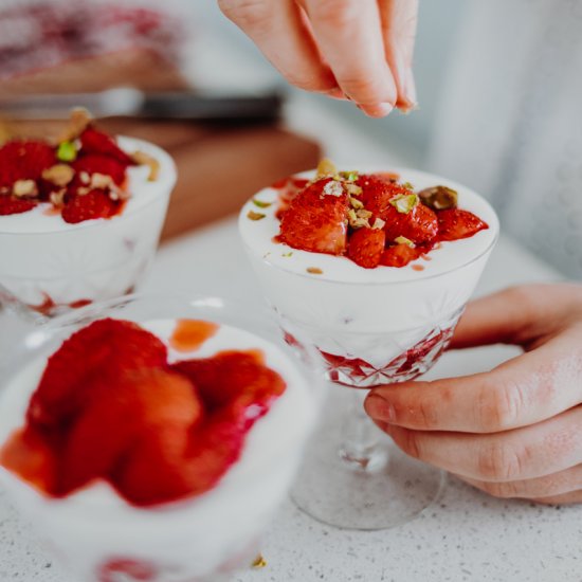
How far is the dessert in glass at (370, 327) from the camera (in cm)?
35.0
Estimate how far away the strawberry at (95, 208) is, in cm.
37.4
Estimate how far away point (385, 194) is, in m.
0.36
